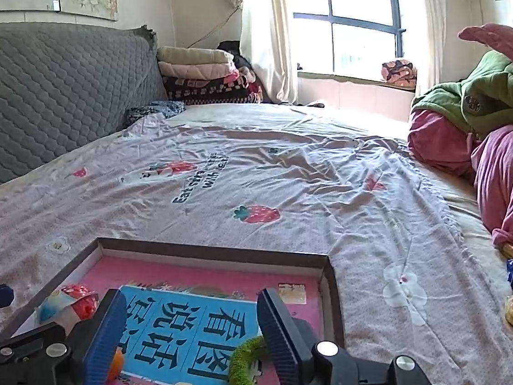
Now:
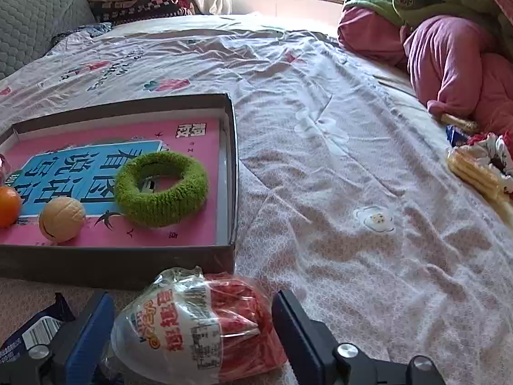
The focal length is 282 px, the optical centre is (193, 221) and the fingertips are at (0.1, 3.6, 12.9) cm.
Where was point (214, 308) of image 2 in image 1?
out of view
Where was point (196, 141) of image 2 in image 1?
[298, 310]
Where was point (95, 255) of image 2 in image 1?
out of view
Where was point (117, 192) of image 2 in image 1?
[234, 383]
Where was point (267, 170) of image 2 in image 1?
[360, 351]
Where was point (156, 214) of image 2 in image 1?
out of view
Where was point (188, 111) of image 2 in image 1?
[287, 267]
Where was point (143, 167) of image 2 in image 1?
[254, 351]
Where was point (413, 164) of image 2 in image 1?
[477, 328]
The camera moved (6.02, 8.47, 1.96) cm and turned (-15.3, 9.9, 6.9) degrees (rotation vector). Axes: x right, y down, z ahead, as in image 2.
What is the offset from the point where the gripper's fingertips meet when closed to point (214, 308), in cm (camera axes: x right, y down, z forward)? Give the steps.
In image 1: out of view, so can't triangulate
Depth by eye ≈ 10.3 cm
Right of the camera = (x − centre x) × depth / focal length = (214 − 193) × 10.3 / 282 = 0.8 cm
Down from the camera = (y − centre y) × depth / focal length = (308 − 221) × 10.3 / 282 = 3.2 cm
From the fingertips = (right, down, depth) − fingertips = (0.8, 3.2, 10.3) − (0.1, 3.6, 12.9) = (0.7, -0.4, -2.6) cm
Between the fingers? maybe
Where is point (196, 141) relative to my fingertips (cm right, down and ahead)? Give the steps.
In image 1: (298, 310)
Lens distortion: too large to triangulate
Depth by eye ≈ 26.7 cm
Right of the camera ≈ 0.2 cm
Down from the camera ≈ -7.9 cm
From the fingertips = (right, down, depth) − fingertips = (0.2, -7.9, 26.7) − (0.1, 3.6, 12.9) = (0.1, -11.5, 13.8) cm
Between the fingers? no
